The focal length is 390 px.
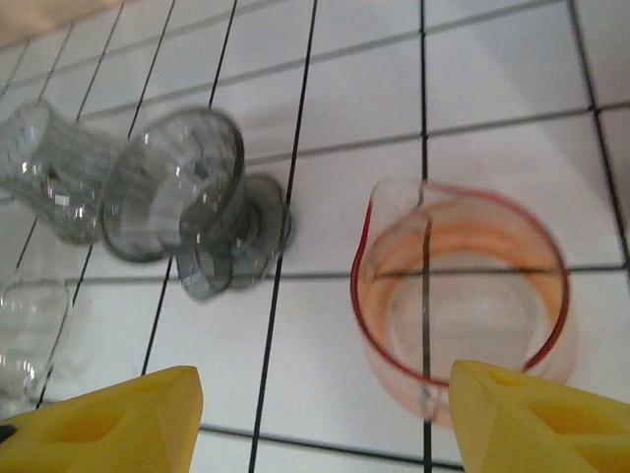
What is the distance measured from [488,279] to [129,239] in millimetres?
211

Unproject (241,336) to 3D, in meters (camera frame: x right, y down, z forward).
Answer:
(-0.049, 0.064, 0.261)

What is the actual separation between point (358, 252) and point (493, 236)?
8.0 cm

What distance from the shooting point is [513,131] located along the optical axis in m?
0.245

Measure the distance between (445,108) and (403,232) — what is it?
9.7cm

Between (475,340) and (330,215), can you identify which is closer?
(475,340)

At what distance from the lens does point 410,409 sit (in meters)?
0.206

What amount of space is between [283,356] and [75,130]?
239 millimetres

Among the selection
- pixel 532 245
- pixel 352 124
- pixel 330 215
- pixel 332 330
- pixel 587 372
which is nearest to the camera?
pixel 587 372

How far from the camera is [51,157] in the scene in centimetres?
28.2

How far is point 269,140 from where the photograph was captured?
0.323 meters

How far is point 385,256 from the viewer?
24.3 cm

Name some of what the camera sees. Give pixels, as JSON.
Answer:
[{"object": "pink beaker", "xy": [463, 296]}]

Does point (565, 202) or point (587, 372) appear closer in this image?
point (587, 372)

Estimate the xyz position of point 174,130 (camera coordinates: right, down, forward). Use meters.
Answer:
(-0.090, -0.071, 0.249)

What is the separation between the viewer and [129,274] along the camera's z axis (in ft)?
1.065

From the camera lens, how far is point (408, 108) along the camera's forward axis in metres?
0.282

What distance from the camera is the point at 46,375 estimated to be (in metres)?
0.315
